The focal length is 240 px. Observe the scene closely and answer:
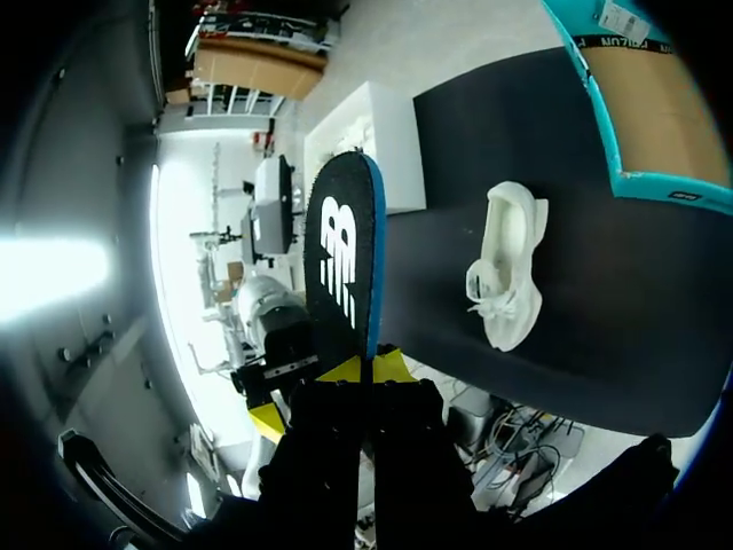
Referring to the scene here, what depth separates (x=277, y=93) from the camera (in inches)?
106.68

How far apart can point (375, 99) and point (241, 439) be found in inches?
256.88

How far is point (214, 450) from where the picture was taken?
3454 millimetres

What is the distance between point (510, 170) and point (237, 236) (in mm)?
1634

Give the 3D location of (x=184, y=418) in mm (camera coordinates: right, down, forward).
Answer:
(-3918, 3172, 3318)

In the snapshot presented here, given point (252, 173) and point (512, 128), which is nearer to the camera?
point (512, 128)

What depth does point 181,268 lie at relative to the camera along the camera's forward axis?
11.964ft

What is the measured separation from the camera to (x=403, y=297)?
2.114ft

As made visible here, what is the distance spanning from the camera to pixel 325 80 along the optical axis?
2370mm

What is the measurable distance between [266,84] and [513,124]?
3589mm

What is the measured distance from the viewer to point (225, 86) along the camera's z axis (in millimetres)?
2779

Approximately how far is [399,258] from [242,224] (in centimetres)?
315.9

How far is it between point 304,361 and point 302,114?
3.815m

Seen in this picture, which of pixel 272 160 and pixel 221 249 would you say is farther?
pixel 221 249

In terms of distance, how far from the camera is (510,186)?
0.283m

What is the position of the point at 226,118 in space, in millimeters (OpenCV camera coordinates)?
(-2891, -3083, 3593)

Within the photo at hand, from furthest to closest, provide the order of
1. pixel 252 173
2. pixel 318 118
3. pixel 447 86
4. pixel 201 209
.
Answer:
pixel 252 173 → pixel 201 209 → pixel 318 118 → pixel 447 86

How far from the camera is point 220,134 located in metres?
3.672

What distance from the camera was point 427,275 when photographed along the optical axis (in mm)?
565

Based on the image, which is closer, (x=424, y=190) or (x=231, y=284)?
(x=424, y=190)

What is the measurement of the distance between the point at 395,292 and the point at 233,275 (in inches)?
159.46

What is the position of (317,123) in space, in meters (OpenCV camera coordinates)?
(-0.647, -1.879, 2.650)

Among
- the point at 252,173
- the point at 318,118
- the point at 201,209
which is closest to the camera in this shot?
the point at 318,118
